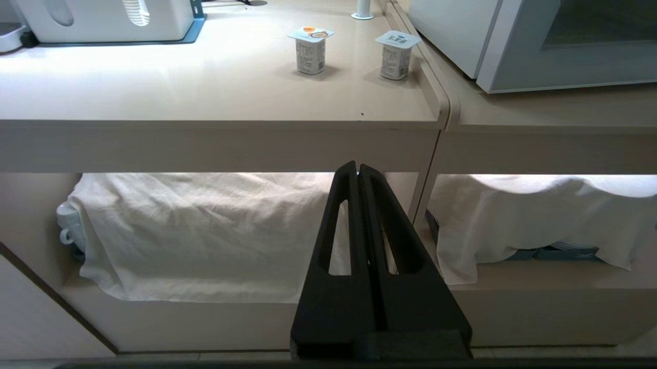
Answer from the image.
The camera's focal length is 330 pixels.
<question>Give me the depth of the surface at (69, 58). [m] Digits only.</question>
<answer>0.610</answer>
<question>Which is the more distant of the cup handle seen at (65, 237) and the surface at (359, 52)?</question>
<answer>cup handle seen at (65, 237)</answer>
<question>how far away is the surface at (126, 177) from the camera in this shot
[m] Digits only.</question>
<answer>0.802</answer>
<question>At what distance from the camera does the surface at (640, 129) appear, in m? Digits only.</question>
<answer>0.490</answer>
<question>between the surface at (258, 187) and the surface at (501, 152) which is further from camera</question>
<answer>surface at (258, 187)</answer>
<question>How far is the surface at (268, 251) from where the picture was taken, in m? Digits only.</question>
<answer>0.803</answer>
